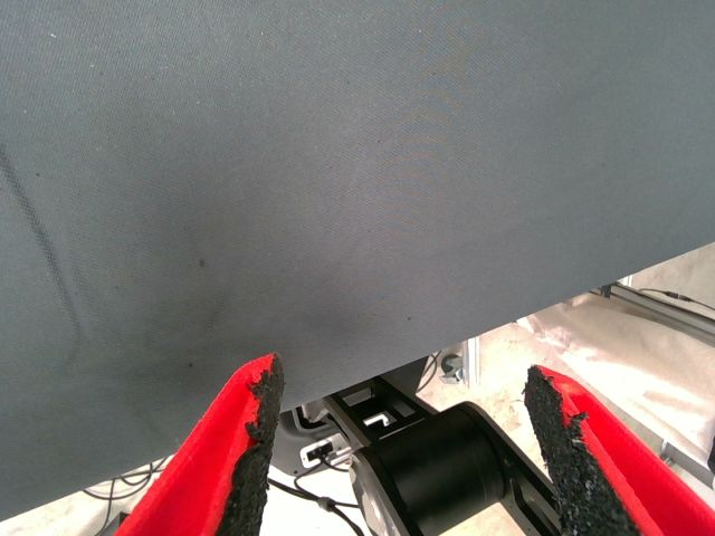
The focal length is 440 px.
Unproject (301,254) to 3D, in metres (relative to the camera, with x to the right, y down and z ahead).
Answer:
(-0.028, -0.008, 0.191)

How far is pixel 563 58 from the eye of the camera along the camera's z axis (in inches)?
8.50

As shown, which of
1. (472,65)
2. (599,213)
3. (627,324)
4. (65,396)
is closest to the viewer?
(65,396)

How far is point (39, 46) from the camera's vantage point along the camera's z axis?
13.3 centimetres

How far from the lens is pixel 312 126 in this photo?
0.176 meters

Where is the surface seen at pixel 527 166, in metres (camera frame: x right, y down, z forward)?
(0.086, -0.056, 0.228)

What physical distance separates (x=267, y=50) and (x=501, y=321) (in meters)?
0.187

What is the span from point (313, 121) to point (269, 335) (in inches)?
3.74

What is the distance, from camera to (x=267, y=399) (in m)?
0.087

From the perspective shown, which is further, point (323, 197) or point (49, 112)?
point (323, 197)

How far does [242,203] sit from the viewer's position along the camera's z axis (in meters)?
0.174

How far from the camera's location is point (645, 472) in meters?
0.067

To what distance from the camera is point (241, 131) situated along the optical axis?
165mm

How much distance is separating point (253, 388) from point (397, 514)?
1.398ft

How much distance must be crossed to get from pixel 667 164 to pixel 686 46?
6.7 centimetres

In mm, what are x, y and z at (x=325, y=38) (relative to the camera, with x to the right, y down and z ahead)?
(-15, -91, 167)

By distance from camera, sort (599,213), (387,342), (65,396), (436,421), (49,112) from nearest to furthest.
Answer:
(49,112)
(65,396)
(387,342)
(599,213)
(436,421)

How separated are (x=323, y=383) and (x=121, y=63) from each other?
0.518 ft

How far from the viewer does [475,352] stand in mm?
1345

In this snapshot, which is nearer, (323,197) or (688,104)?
(323,197)

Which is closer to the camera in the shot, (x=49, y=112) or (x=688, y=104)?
(x=49, y=112)

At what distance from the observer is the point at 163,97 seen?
5.94 inches

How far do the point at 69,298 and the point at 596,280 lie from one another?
0.938 ft
